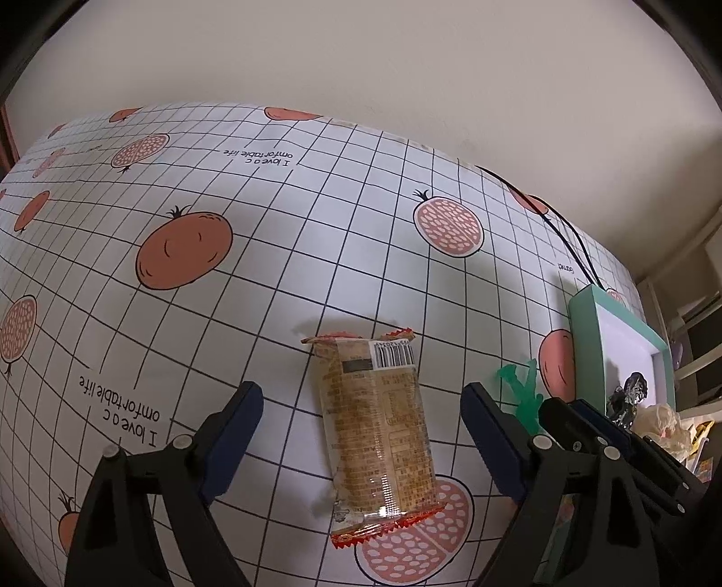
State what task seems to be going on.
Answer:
Apparently picking up the wrapped packet
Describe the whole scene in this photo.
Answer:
A wrapped snack packet lies on a white tablecloth printed with a black grid, reddish fruit and English words. Two dark gripper fingers reach in from the bottom on either side of the packet. On the right are a small green object and a teal-edged box holding assorted items, with a plain pale wall behind.
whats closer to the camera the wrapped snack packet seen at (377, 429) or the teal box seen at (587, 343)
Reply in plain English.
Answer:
The wrapped snack packet sits closer.
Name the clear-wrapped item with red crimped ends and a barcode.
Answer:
A packaged snack, perhaps biscuits
